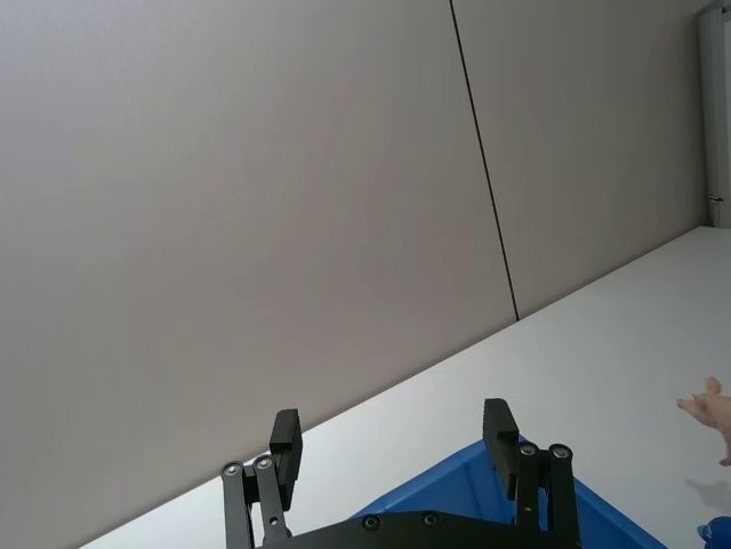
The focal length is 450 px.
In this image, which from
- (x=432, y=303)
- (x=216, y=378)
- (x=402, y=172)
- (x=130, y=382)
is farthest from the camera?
(x=432, y=303)

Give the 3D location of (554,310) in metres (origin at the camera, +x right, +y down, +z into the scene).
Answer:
(0.281, 0.065, 0.676)

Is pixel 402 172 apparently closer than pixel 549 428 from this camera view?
No

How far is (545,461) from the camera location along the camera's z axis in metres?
0.152

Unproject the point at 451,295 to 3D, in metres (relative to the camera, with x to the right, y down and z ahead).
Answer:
(0.119, 0.040, 0.639)

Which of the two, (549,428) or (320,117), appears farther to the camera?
(320,117)

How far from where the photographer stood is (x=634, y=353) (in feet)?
1.741

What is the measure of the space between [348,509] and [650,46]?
2.516 ft

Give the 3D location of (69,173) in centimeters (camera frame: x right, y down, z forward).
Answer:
(-29.2, -9.2, 43.7)

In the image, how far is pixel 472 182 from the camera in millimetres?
619

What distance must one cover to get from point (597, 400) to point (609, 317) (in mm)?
184

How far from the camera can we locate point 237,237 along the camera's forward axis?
1.671 feet

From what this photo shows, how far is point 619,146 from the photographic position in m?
0.699

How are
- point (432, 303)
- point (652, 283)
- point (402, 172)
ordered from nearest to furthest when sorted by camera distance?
point (402, 172), point (432, 303), point (652, 283)

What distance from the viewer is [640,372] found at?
1.636 feet

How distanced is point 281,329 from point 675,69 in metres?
0.727

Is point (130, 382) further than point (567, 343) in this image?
No

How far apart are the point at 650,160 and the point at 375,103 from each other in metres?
0.489

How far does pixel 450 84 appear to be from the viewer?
58.0cm

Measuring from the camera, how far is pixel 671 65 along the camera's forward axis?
2.302 feet

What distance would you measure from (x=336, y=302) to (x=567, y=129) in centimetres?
42.3

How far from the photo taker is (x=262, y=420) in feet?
1.824

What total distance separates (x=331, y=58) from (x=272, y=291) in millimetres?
278
